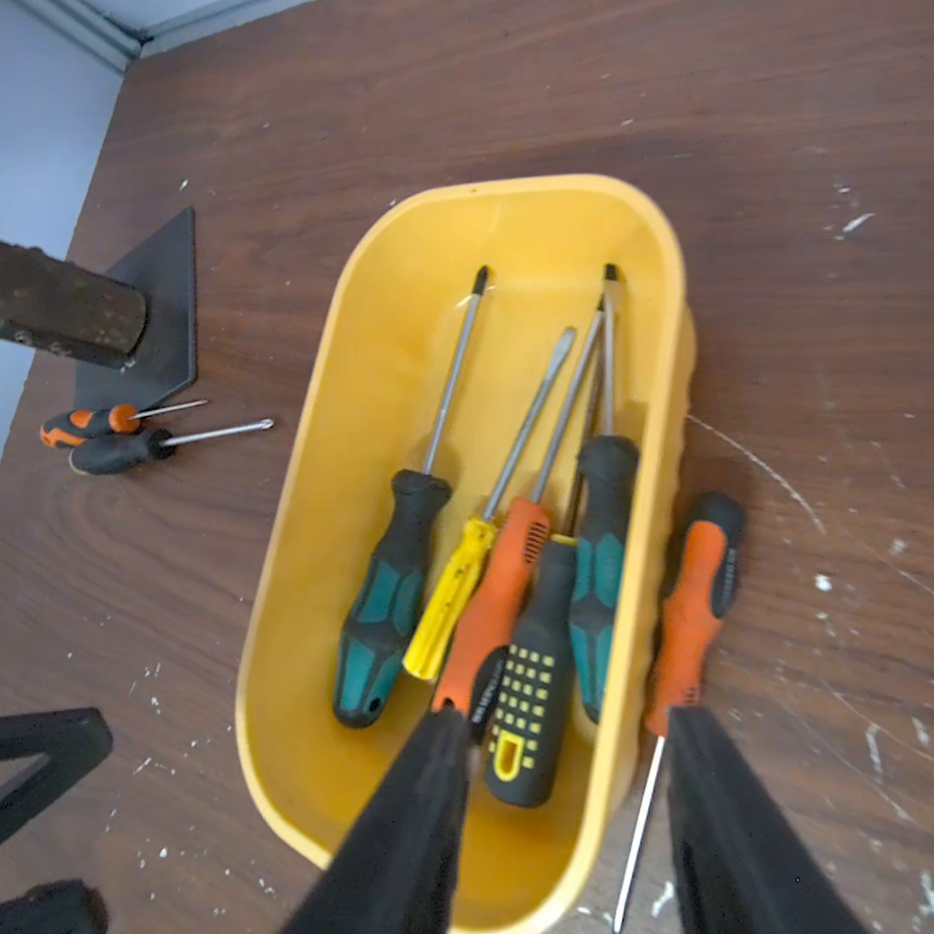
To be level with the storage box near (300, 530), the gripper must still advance 16 cm.
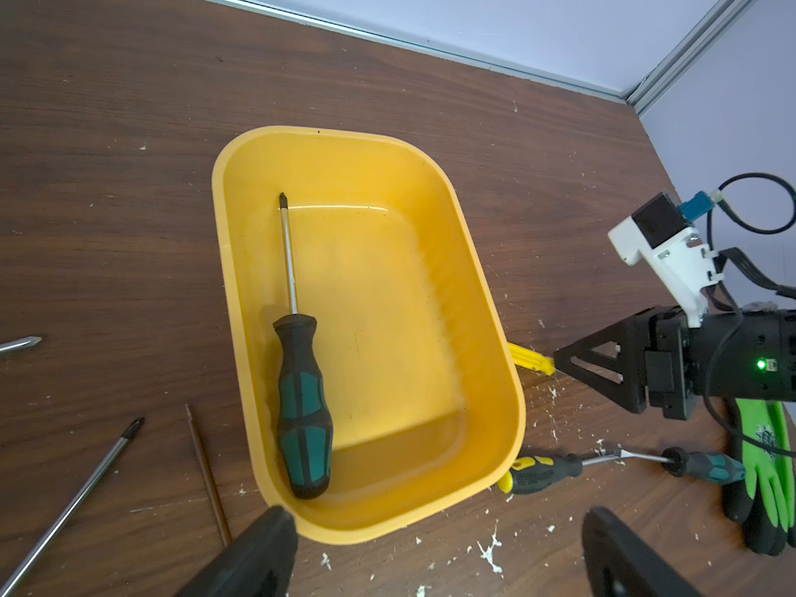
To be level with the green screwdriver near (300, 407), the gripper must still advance 10 cm.
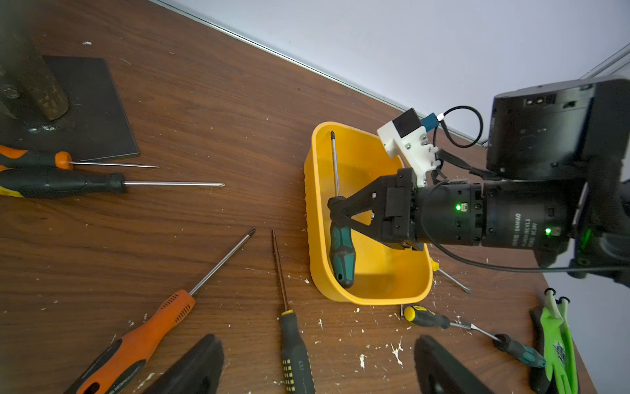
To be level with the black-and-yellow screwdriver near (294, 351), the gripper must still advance 8 cm.
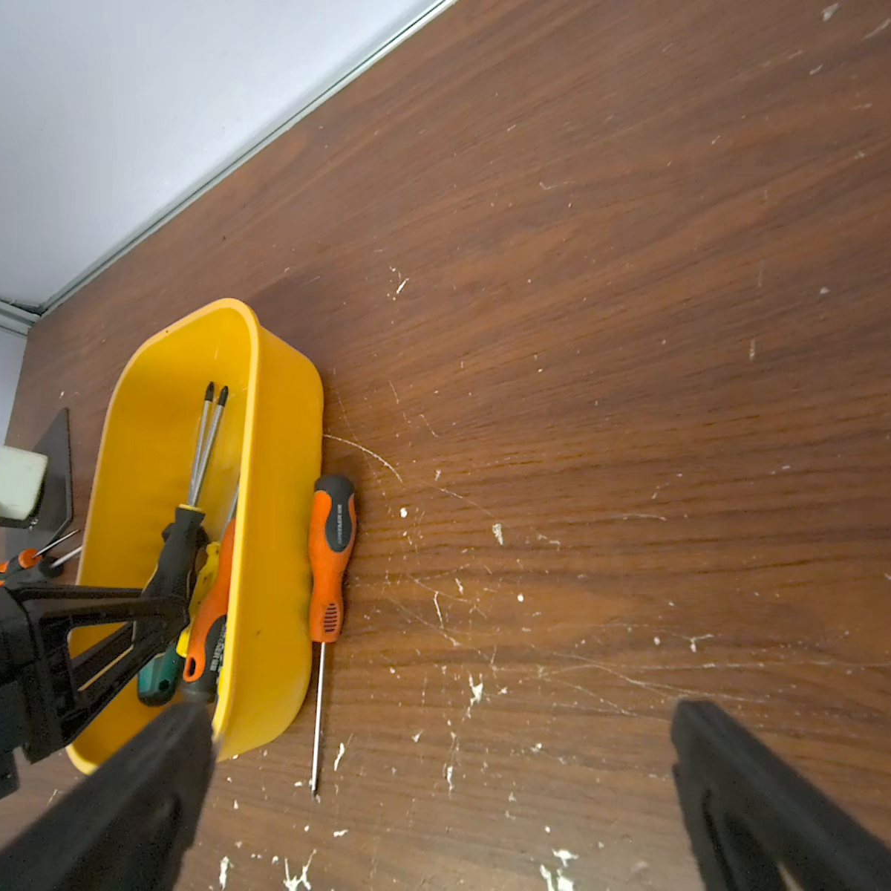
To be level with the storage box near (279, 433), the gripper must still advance 19 cm.
